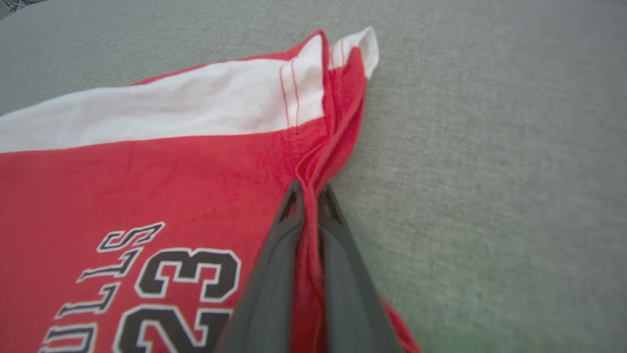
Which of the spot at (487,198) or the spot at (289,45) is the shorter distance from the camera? Depth-wise, of the spot at (487,198) and the spot at (289,45), the nearer is the spot at (487,198).
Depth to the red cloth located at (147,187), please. Seen from the camera, the red cloth located at (147,187) lies at a depth of 11.0 centimeters.
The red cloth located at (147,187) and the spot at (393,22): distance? The red cloth located at (147,187) and the spot at (393,22) sit about 15.7 centimeters from each other.
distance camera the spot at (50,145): The camera depth at the spot at (50,145) is 12.4 centimeters.
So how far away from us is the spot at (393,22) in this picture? Relative to the camera, the spot at (393,22) sits at a depth of 13.7 centimeters.
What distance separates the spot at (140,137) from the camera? Seen from the camera, the spot at (140,137) lies at a depth of 12.1 centimeters.
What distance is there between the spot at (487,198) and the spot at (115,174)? The distance from the spot at (487,198) to the spot at (115,174) is 16.3 centimeters.
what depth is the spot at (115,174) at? The spot at (115,174) is at a depth of 11.5 centimeters.
